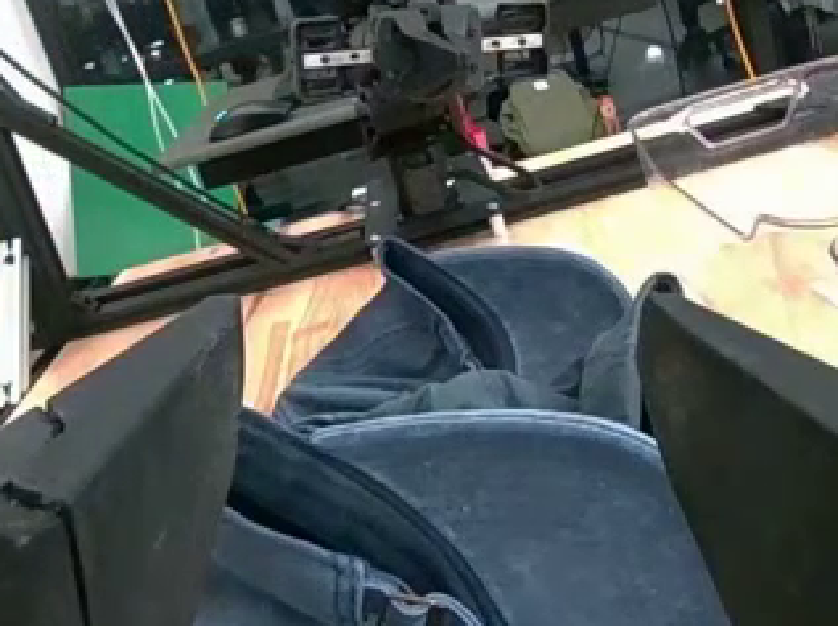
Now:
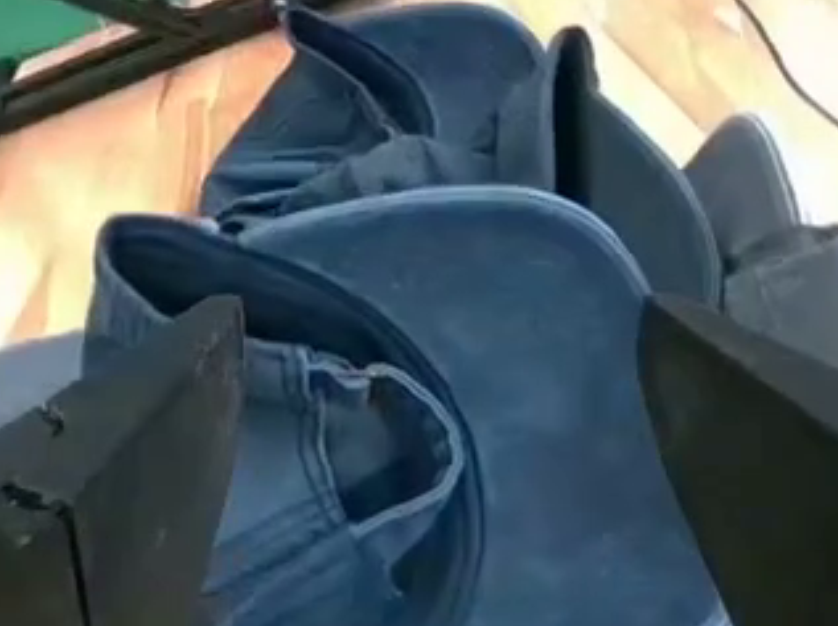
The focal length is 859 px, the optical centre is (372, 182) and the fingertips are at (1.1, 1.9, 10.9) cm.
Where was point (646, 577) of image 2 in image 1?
out of view
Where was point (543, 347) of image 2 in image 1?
[620, 599]
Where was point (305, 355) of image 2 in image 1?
[362, 569]
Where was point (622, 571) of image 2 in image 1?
out of view
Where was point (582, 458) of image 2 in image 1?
out of view
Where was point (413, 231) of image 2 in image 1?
[488, 451]
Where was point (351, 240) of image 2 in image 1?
[422, 454]
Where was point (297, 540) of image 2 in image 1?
out of view
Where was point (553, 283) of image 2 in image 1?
[633, 530]
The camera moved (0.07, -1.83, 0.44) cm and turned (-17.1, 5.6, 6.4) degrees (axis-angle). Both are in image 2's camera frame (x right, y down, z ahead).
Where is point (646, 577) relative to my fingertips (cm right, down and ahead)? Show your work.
In image 1: out of view, so can't triangulate
Depth by eye ≈ 25.1 cm
Right of the camera = (x - centre x) · depth / focal length = (646 - 372) · 25.1 / 859 = 8.0 cm
Down from the camera = (y - centre y) · depth / focal length = (577 - 182) · 25.1 / 859 = 11.5 cm
Offset = (right, down, depth) - fingertips = (8.0, 11.5, 25.1) - (1.1, 1.9, 10.9) = (6.9, 9.6, 14.2) cm
Would the fingertips close on that exact spot? no
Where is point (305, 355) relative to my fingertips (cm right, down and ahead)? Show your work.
In image 1: (362, 569)
Lens distortion: small
Corrected for the turn = (362, 569) rotated by (17.1, -5.6, -6.4) degrees = (308, 294)
Shift in y = 294 - 355 = -61 px
Pixels from centre = 294 - 182 = 112 px
Depth = (focal length · move down - pixels from centre · move ahead) / shift = (859 · (-1.83) - 112 · 0.44) / (-61) = (-1571.97 - 49.28) / (-61) = -1621.25 / (-61) = 26.6 cm
Right of the camera = (x - centre x) · depth / focal length = (305 - 372) · 26.6 / 859 = -2.1 cm
Down from the camera = (y - centre y) · depth / focal length = (355 - 182) · 26.6 / 859 = 5.4 cm
Offset = (right, down, depth) - fingertips = (-2.1, 5.4, 26.6) - (1.1, 1.9, 10.9) = (-3.2, 3.5, 15.7) cm
Would the fingertips close on that exact spot? no
